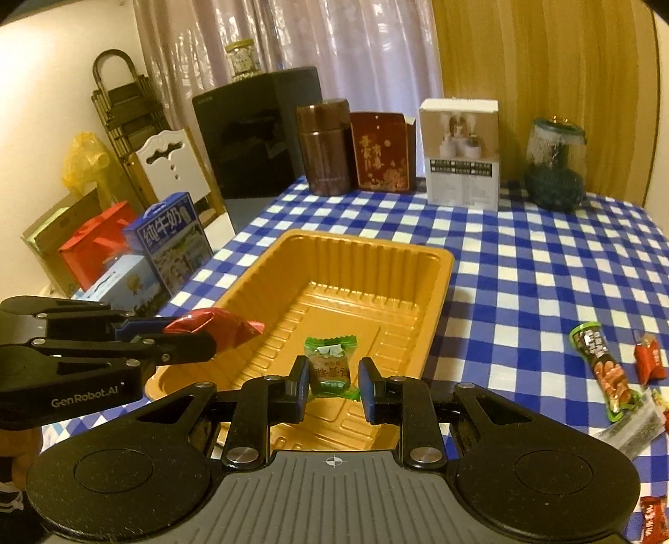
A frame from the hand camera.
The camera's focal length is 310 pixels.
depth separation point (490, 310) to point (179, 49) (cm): 101
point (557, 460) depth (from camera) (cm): 5
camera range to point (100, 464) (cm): 4
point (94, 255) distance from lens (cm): 89
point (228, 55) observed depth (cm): 73
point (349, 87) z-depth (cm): 130
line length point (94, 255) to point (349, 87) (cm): 135
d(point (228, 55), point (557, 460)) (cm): 109
